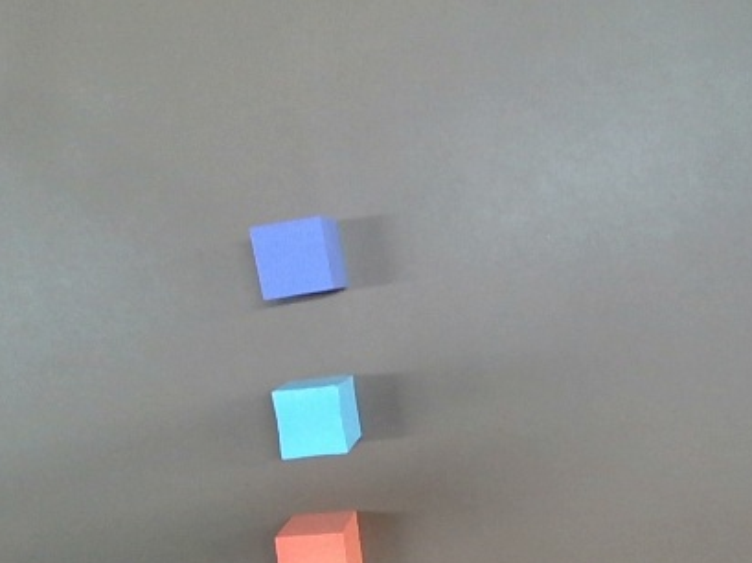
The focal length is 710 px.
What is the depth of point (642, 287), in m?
0.634
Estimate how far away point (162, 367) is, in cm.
66.6
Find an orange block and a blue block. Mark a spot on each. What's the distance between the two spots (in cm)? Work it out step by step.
Orange block: at (319, 547), depth ~ 62.9 cm
Blue block: at (315, 409), depth ~ 60.0 cm
Offset across the image ~ 12.3 cm
Depth offset = 62.9 - 60.0 = 2.9 cm
Total distance = sqrt(offset across the image**2 + depth offset**2) = sqrt(12.3**2 + 2.9**2) = 12.6 cm
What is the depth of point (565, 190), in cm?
62.2
